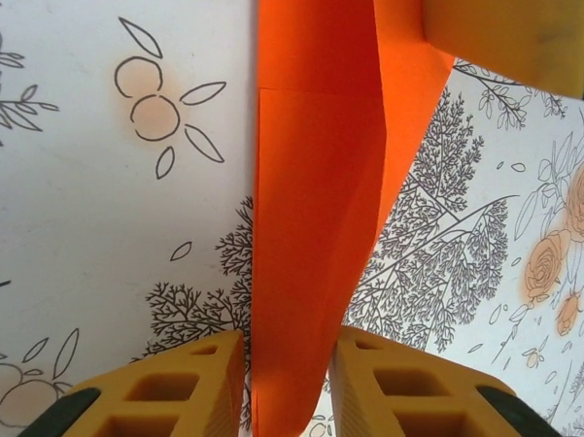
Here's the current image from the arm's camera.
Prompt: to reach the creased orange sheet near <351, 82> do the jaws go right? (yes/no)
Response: yes

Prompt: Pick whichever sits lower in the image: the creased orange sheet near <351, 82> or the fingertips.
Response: the fingertips

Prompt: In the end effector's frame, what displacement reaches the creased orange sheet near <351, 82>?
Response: 14 mm to the right, then 60 mm up, then 18 mm forward

